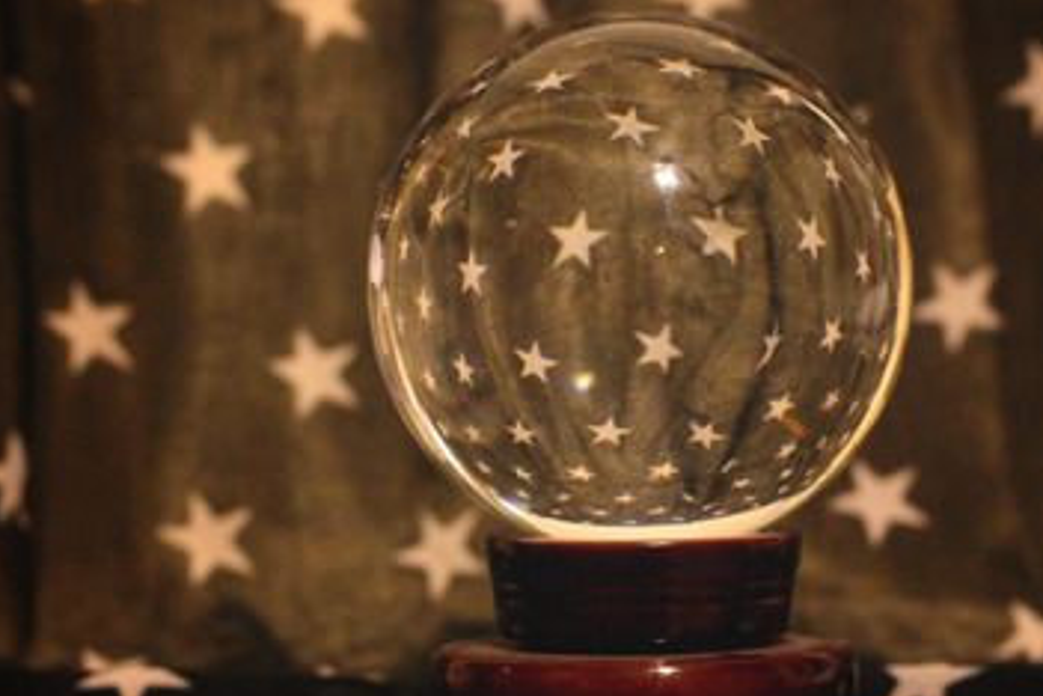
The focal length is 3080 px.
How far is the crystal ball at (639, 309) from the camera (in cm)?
64.9
